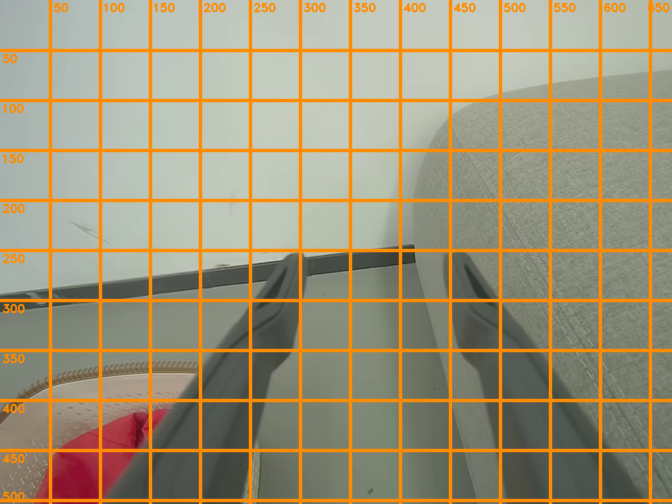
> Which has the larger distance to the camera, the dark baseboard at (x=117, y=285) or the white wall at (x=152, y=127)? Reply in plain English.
It would be the dark baseboard.
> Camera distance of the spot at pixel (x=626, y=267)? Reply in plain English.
That's 6.4 in.
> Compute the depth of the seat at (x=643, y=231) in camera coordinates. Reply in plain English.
I'd say 6.7 in.
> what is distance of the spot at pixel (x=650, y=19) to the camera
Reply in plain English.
Depth: 13.9 in.
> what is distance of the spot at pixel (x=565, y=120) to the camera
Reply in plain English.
That's 10.4 in.
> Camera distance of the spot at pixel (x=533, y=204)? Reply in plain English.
Looks like 8.6 in.
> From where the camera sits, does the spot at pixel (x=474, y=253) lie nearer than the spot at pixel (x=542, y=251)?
Nope.
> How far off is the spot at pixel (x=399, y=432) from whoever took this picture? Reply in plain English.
Estimated at 17.4 in.
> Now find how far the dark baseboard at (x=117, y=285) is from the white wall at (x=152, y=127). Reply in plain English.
14.2 in or so.
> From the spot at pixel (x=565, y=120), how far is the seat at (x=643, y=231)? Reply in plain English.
roughly 5.4 in
